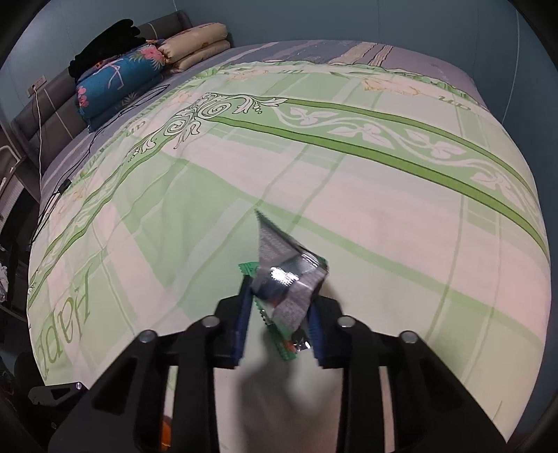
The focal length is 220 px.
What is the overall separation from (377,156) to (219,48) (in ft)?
5.824

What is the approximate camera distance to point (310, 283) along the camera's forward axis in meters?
0.093

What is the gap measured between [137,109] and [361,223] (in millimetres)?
1073

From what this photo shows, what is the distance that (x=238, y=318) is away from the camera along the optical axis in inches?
3.23

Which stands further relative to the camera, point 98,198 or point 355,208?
point 98,198

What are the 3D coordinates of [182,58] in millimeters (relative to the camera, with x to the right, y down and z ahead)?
(-669, -1167, 1032)

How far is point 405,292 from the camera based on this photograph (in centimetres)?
11.8

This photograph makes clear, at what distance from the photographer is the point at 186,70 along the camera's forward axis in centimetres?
105.0

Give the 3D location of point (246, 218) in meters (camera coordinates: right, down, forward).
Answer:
(-0.028, -0.007, 0.188)

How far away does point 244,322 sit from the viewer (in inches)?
3.28

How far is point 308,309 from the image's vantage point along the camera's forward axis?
0.091m

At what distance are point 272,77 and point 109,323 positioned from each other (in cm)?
52.1

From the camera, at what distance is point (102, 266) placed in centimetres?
19.2

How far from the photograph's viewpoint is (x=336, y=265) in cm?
14.5

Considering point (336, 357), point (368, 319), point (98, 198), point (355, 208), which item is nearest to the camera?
point (336, 357)

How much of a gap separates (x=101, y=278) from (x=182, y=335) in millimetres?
203

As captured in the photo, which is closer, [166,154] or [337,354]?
[337,354]

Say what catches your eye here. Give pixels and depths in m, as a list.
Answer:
- crumpled green-and-silver wrapper [287, 282]: 0.095 m
